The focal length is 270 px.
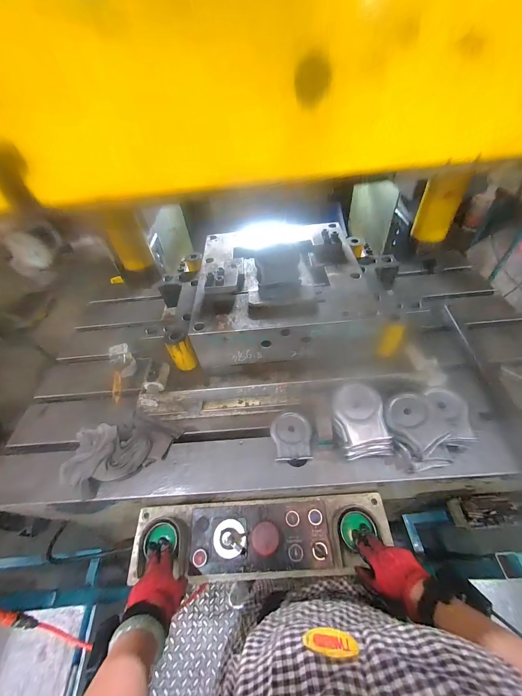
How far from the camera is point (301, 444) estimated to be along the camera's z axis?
61.2 centimetres

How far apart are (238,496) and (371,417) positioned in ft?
1.126

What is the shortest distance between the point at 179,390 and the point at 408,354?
519 millimetres

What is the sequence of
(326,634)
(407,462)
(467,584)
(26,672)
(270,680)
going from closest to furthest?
(270,680) → (326,634) → (467,584) → (407,462) → (26,672)

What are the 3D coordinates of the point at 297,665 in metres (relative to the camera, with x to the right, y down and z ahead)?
(0.030, 0.257, 0.218)

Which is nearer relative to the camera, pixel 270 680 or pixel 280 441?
pixel 270 680

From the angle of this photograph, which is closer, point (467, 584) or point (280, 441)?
point (467, 584)

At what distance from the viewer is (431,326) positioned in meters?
0.890

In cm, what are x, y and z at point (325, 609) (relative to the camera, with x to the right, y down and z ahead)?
(7.6, 30.8, 31.7)

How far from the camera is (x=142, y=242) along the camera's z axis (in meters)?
0.423

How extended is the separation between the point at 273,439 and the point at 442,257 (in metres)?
0.880

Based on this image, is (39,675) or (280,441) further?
(39,675)

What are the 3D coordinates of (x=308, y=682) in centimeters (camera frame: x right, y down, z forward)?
(3.6, 25.5, 20.6)

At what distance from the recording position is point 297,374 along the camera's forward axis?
23.60 inches

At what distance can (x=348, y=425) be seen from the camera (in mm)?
543

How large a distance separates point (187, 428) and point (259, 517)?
27.1 centimetres

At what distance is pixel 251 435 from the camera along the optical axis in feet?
2.142

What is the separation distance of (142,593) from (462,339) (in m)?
0.938

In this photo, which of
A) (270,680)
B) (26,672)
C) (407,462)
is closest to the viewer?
(270,680)

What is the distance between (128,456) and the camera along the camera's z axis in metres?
0.609

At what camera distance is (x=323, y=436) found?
622 millimetres

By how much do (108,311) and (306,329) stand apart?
838 millimetres

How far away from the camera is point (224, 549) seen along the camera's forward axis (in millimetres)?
556
